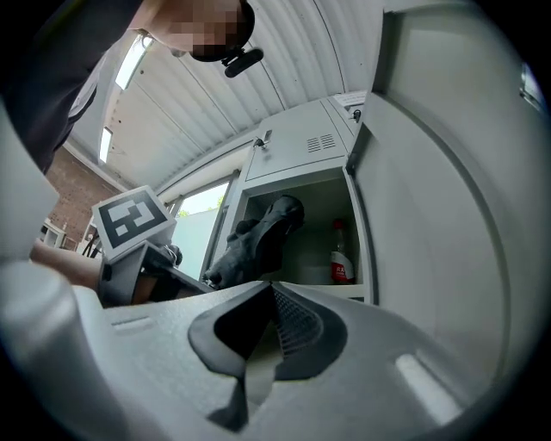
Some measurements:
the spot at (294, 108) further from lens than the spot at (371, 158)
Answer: Yes
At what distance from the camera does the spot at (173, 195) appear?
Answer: I'd estimate 252.3cm.
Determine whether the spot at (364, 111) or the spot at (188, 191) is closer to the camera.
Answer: Going with the spot at (364, 111).
